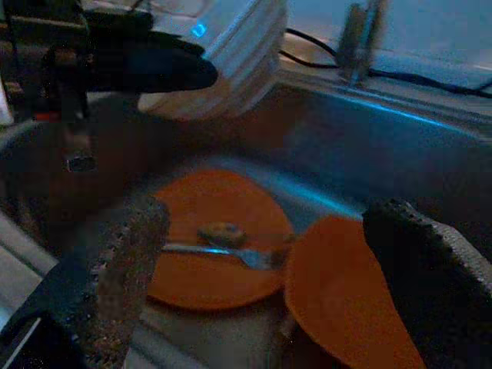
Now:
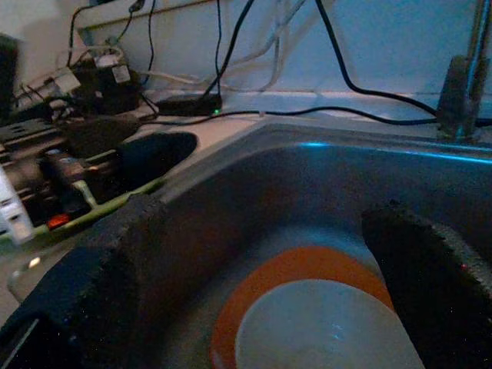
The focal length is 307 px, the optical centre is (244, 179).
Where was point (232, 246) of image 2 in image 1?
[149, 163]
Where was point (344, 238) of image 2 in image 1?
[253, 165]
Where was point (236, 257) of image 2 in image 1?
[152, 173]
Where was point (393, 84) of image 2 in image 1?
[312, 28]
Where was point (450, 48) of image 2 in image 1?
[359, 0]
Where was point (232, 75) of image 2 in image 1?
out of view
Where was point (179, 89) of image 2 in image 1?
[107, 1]
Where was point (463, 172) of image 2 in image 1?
[349, 112]
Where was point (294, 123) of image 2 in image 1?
hidden
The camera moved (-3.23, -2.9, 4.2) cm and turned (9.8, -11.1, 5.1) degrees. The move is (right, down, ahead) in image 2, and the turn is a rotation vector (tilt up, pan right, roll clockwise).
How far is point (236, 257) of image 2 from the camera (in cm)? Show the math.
Match in image 1: (152, 173)
Lens distortion: small
Corrected for the turn = (152, 173) rotated by (-9.8, 11.1, -5.1) degrees = (215, 231)
Disparity in y = 231 − 257 = -26 px
Pixels from centre = 231 − 179 = 52 px
Depth = (focal length × move down − pixels from centre × move ahead) / disparity = (307 × (-2.9) − 52 × 4.2) / (-26) = (-890.3 − 218.4) / (-26) = -1108.7 / (-26) = 42.6 cm
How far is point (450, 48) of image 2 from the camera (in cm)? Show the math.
Match in image 1: (359, 0)
Lens distortion: small
Corrected for the turn = (359, 0) rotated by (-9.8, 11.1, -5.1) degrees = (404, 41)
Disparity in x = 404 − 450 = -46 px
Pixels from centre = 404 − 244 = 160 px
Depth = (focal length × move right − pixels from centre × move ahead) / disparity = (307 × (-3.23) − 160 × 4.2) / (-46) = (-991.61 − 672) / (-46) = -1663.61 / (-46) = 36.2 cm
